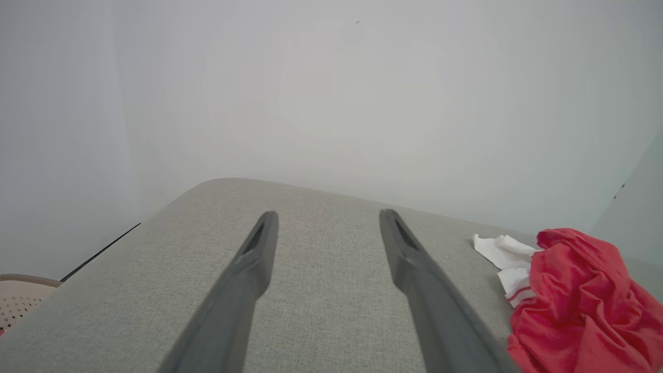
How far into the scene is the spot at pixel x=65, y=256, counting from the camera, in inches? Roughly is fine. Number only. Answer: 24
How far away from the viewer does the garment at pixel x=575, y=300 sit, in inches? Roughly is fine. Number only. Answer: 10
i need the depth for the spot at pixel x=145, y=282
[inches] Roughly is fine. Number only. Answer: 11
